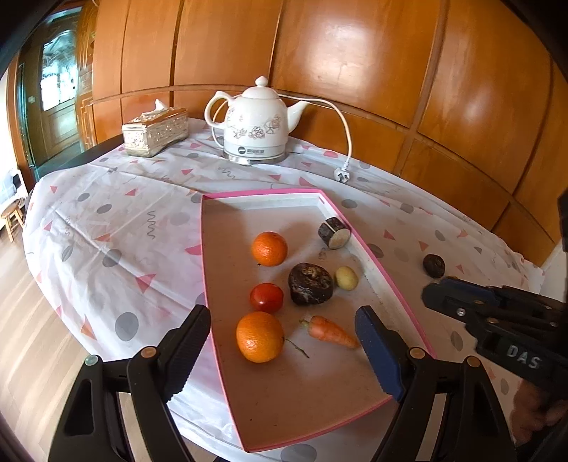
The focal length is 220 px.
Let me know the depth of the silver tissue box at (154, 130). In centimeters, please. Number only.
41.1

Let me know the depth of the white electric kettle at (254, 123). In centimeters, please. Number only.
38.1

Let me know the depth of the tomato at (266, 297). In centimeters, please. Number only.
18.8

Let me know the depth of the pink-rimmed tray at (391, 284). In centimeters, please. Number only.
21.3

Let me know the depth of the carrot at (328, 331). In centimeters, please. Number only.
17.5

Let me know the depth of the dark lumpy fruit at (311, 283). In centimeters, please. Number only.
20.3

